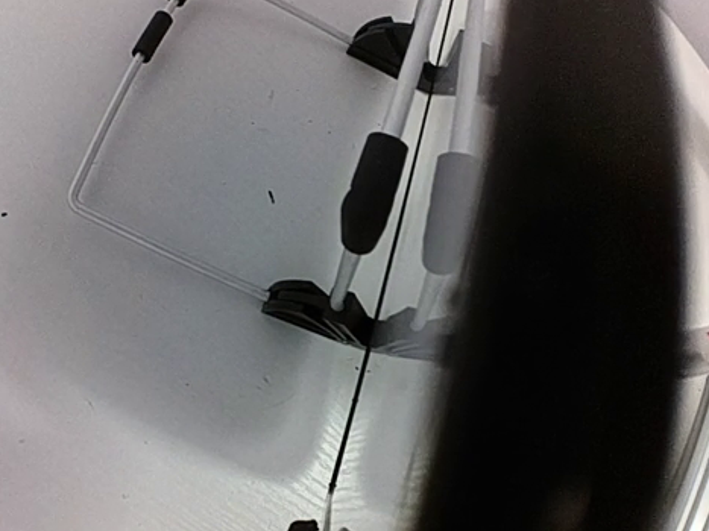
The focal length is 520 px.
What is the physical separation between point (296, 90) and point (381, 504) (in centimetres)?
21.1

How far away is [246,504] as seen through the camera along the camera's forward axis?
20.2 centimetres

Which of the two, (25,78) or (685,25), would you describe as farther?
(685,25)

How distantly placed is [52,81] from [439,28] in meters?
0.231

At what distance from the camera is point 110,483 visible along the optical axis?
0.183m

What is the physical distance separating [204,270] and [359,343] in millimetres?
76

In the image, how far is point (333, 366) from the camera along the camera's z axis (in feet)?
0.762

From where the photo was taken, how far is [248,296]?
0.225 m

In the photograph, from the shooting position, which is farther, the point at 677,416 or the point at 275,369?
the point at 677,416

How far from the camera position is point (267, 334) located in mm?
224

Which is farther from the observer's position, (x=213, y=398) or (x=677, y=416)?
(x=677, y=416)

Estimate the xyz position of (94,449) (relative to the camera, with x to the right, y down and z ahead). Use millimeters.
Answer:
(-106, 75, 184)

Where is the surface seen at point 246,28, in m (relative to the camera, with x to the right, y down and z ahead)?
(-0.058, -0.130, 0.258)

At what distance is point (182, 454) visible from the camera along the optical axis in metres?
0.198

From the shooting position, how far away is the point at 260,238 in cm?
23.4

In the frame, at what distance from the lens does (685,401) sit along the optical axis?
1.080 feet

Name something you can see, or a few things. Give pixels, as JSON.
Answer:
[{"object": "wire stand", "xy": [122, 117]}]

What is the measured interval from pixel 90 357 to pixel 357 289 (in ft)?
0.407
